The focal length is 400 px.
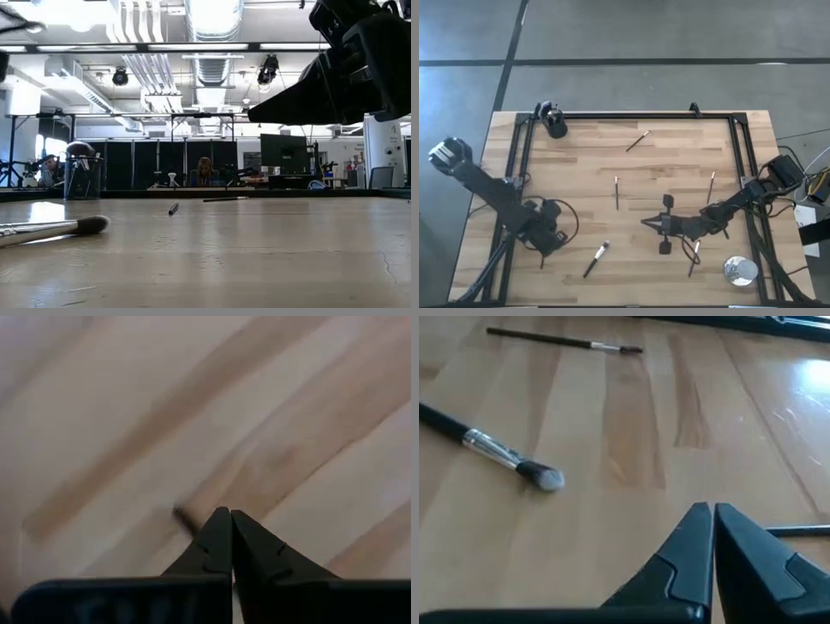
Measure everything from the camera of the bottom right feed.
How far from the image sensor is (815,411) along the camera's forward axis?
14.50 inches

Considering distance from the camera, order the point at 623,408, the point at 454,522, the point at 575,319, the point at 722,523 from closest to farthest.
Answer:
the point at 722,523 < the point at 454,522 < the point at 623,408 < the point at 575,319

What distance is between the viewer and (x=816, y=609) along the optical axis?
0.053 meters

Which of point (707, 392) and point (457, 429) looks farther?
point (707, 392)

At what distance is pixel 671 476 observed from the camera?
27.2 cm

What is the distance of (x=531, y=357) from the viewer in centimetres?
38.8

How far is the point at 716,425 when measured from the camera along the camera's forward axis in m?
0.329

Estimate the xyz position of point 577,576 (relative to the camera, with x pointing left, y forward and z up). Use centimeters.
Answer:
(2.2, 20.5, -5.2)

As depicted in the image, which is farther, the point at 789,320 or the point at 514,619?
the point at 789,320

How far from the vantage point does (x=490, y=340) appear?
1.333 feet

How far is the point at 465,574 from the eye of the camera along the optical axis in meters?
0.202

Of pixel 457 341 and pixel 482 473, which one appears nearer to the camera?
pixel 482 473

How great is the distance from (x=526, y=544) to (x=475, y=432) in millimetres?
93

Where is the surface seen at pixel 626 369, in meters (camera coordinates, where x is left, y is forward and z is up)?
(-0.003, 0.391, 0.097)

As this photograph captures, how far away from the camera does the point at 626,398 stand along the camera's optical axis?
13.68 inches

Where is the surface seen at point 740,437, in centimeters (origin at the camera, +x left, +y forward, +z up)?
(-9.4, 31.7, 2.6)

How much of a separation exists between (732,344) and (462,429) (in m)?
0.341

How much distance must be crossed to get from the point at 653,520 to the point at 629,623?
0.205 metres

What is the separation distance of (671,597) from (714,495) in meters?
0.207

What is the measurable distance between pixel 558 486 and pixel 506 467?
0.128 feet

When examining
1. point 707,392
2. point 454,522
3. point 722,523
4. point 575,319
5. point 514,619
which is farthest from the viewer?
point 575,319

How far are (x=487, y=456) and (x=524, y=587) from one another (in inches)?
3.97

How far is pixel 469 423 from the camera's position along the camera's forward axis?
0.972 ft
